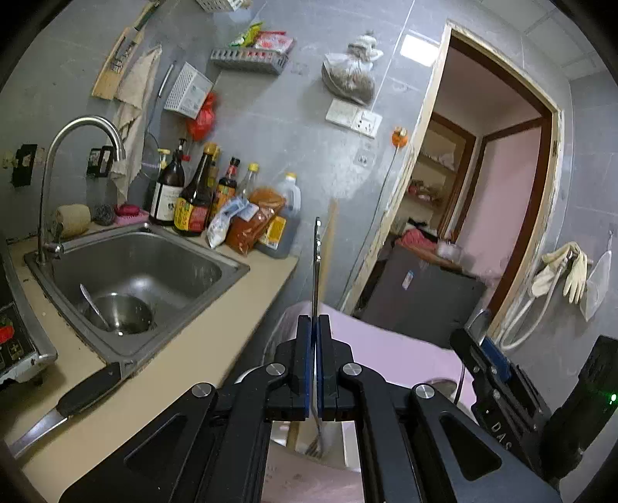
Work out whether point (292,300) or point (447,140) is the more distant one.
point (447,140)
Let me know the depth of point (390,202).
approximately 72.7 cm
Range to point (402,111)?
approximately 63.3 cm
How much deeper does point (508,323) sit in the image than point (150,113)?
approximately 26.7 cm
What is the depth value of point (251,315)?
approximately 39.1 cm
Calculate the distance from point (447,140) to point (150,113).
approximately 229.5 cm
